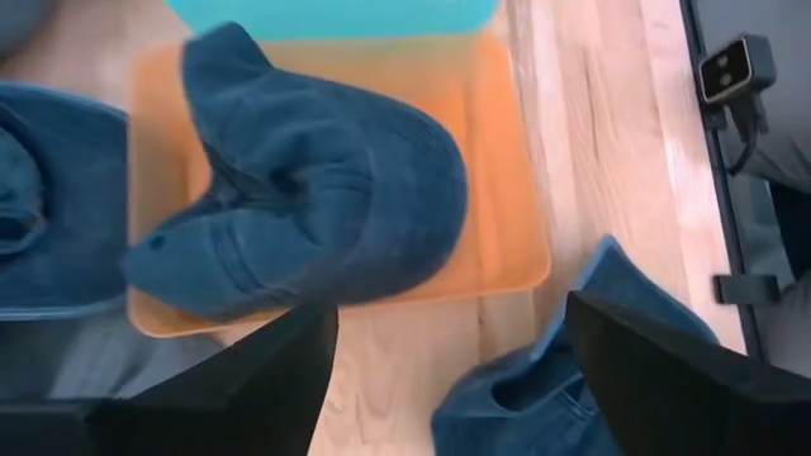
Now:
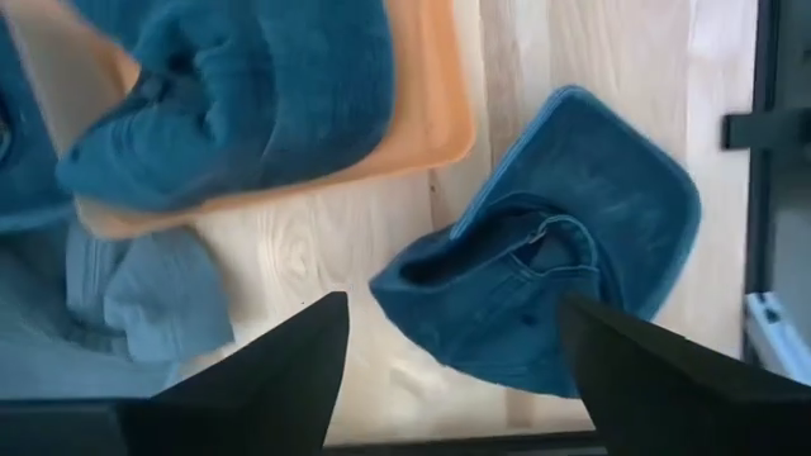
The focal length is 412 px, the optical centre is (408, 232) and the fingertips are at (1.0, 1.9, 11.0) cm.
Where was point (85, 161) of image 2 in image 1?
[169, 249]
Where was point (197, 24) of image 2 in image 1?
[323, 142]
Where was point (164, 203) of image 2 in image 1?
[240, 301]
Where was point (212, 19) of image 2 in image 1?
[338, 140]
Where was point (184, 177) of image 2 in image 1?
[277, 274]
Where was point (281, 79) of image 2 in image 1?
[378, 199]
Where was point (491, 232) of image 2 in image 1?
[552, 363]
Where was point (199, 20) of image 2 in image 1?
[323, 141]
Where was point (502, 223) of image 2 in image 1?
[560, 355]
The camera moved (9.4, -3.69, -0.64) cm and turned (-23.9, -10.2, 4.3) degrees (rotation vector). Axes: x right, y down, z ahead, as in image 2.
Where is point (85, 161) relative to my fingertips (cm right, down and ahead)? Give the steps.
Same point in image 1: (169, 249)
Lens distortion: small
Corrected for the turn = (169, 249) rotated by (23.9, 10.2, -4.3) degrees = (244, 91)
Parallax in x = 244 - 85 = 159 px
Pixels from centre = 244 - 408 = -164 px
Depth = (focal length * move right - pixels from centre * move ahead) / parallax = (412 * 9.4 - (-164) * (-0.64)) / 159 = (3872.8 - 104.96) / 159 = 3767.84 / 159 = 23.7 cm
Right of the camera ≈ -18.9 cm
Down from the camera ≈ -4.1 cm
From the fingertips = (right, down, depth) - fingertips = (-18.9, -4.1, 23.7) - (1.0, 1.9, 11.0) = (-19.9, -6.0, 12.7) cm
Between the fingers? no
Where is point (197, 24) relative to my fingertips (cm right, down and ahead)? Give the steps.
Same point in image 1: (323, 142)
Lens distortion: small
Corrected for the turn = (323, 142) rotated by (23.9, 10.2, -4.3) degrees = (374, -59)
Parallax in x = 374 - 197 = 177 px
Pixels from centre = 374 - 408 = -34 px
Depth = (focal length * move right - pixels from centre * move ahead) / parallax = (412 * 9.4 - (-34) * (-0.64)) / 177 = (3872.8 - 21.76) / 177 = 3851.04 / 177 = 21.8 cm
Right of the camera ≈ -11.4 cm
Down from the camera ≈ -11.2 cm
From the fingertips = (right, down, depth) - fingertips = (-11.4, -11.2, 21.8) - (1.0, 1.9, 11.0) = (-12.4, -13.1, 10.8) cm
Between the fingers? no
